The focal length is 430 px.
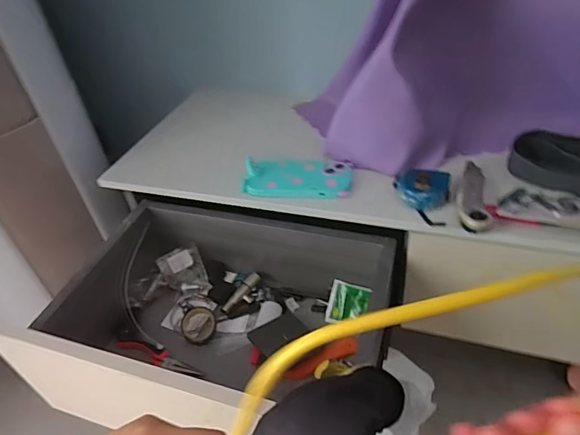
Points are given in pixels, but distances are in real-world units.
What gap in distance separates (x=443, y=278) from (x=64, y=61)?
0.750 m

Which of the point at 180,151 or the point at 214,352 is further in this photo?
the point at 180,151

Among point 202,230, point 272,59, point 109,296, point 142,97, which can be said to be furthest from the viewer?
point 272,59

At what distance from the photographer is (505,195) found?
0.584m

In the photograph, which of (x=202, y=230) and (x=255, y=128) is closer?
(x=202, y=230)

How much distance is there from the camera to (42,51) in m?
0.705

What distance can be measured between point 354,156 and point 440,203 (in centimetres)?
15.5

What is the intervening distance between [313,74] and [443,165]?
0.503 m

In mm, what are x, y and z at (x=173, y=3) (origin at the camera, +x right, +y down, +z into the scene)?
(-241, -444, 897)

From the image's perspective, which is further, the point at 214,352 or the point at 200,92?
the point at 200,92

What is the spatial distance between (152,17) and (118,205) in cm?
38.9

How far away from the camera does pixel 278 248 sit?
79.6 centimetres

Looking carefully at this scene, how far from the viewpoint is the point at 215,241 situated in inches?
30.65

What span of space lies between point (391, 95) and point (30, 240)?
2.094 feet

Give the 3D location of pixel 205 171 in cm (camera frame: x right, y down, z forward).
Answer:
(-20.1, -10.8, 102.3)

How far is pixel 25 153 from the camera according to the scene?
69.6cm

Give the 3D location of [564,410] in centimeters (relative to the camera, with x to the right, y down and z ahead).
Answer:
(13.6, 9.6, 21.5)

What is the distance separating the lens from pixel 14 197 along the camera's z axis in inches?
27.79

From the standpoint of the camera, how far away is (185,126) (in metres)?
0.984

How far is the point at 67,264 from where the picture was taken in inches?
32.07

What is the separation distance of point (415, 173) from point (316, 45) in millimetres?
551

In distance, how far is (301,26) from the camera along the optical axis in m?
1.007

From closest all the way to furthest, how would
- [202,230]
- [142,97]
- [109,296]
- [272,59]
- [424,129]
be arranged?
[424,129] < [109,296] < [202,230] < [142,97] < [272,59]
